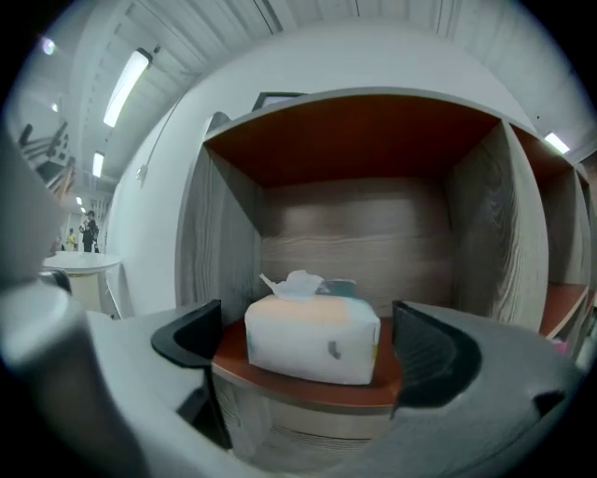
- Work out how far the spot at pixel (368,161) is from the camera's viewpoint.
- It's about 0.160 meters away.
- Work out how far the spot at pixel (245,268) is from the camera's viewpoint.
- It's about 0.191 meters away.
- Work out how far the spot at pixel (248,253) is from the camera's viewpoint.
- It's about 0.199 meters away.
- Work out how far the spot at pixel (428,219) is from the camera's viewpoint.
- It's about 0.160 meters away.
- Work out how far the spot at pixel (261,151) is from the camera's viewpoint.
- It's about 0.150 meters away.
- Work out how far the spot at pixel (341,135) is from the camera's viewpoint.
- It's about 0.124 meters away.
